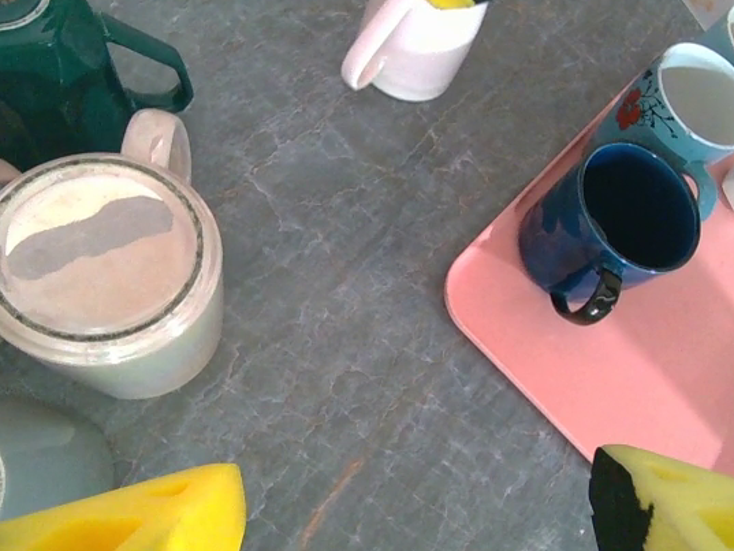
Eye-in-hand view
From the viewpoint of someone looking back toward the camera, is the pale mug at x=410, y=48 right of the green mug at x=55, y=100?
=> no
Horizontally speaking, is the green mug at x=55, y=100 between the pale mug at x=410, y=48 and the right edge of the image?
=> no
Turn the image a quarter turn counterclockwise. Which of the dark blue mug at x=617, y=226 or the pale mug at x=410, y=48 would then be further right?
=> the dark blue mug
